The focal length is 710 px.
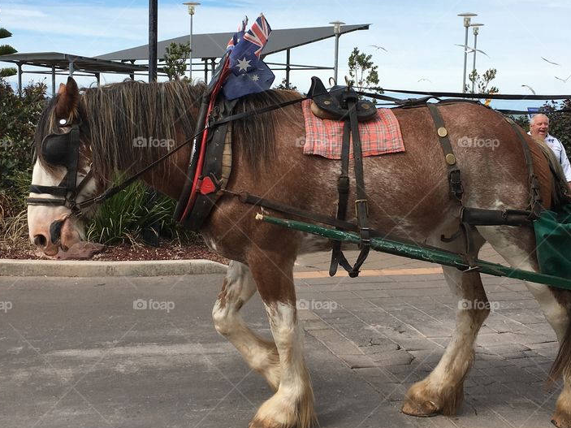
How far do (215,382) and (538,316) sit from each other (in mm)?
3218

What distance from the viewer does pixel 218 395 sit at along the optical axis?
4.54m

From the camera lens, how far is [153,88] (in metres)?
3.99

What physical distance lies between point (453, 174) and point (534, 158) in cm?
59

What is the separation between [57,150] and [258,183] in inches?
42.4

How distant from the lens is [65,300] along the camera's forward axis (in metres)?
6.84

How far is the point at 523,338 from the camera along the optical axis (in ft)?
18.7

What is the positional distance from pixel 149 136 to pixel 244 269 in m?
1.00

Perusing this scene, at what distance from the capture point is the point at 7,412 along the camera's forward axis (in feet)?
13.9

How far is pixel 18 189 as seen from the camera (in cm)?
956

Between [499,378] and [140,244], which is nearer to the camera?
[499,378]

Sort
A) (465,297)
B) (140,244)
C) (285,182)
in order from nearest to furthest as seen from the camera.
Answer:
(285,182) < (465,297) < (140,244)

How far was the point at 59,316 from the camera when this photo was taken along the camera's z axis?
6324 millimetres

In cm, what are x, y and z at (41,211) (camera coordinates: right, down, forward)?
(-129, -1, 377)

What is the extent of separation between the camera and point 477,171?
395 cm

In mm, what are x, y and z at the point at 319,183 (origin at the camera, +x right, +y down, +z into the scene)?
(185, -168, 3835)

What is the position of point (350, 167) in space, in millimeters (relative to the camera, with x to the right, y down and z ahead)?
(351, -250, 3812)

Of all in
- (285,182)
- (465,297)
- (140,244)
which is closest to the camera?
(285,182)

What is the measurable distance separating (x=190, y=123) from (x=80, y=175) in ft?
2.14

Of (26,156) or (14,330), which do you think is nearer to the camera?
(14,330)

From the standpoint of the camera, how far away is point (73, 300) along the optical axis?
6.87 metres

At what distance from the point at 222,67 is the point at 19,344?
2.95 m
